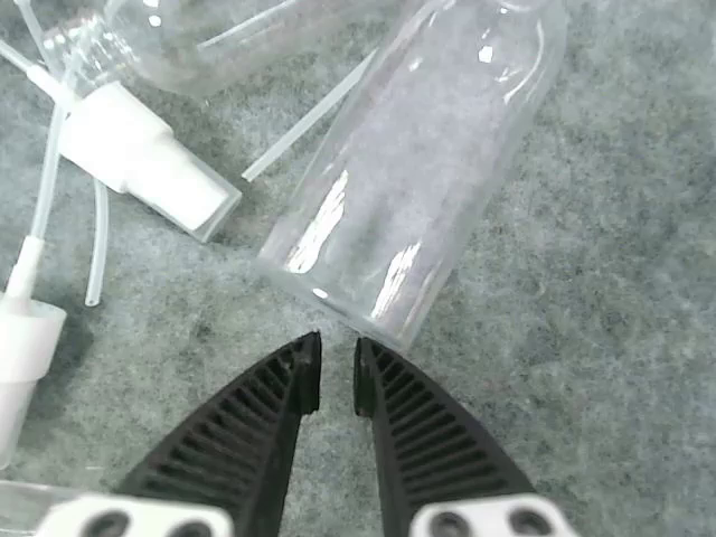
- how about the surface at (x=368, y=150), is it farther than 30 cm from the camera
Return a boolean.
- false
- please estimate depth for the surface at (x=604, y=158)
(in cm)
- about 15.3 cm
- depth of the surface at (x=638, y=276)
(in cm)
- about 15.0 cm
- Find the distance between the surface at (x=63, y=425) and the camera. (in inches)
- about 5.6 in
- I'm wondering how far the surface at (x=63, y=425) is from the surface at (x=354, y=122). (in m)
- about 0.121 m
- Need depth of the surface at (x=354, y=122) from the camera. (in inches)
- about 6.1 in
